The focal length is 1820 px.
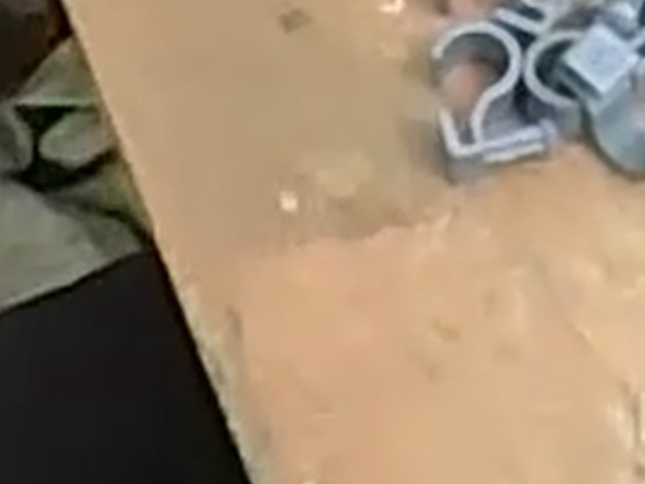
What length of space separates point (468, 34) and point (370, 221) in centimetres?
3.6

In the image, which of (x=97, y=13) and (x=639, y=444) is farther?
(x=97, y=13)

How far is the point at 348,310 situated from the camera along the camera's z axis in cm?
29.7

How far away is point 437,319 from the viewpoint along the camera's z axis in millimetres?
294

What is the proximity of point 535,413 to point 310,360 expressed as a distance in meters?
0.04

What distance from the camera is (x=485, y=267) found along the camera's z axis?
0.978 feet

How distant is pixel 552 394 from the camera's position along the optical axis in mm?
288

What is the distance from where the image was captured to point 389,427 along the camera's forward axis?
28.7 centimetres

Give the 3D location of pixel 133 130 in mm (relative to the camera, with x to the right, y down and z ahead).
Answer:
(-31, -19, 309)

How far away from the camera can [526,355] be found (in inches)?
11.49

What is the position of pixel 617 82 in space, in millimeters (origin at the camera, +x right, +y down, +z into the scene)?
(48, -26, 293)

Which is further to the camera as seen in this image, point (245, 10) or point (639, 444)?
point (245, 10)

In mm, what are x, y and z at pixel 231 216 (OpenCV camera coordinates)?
(-15, -4, 301)

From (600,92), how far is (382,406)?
62mm

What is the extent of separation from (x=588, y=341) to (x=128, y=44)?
0.308ft

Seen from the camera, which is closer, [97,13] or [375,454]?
[375,454]

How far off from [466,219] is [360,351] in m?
0.03

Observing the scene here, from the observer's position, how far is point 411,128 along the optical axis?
30.9 cm

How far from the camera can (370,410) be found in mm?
288

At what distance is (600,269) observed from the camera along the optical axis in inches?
11.71

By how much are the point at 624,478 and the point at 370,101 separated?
0.258ft
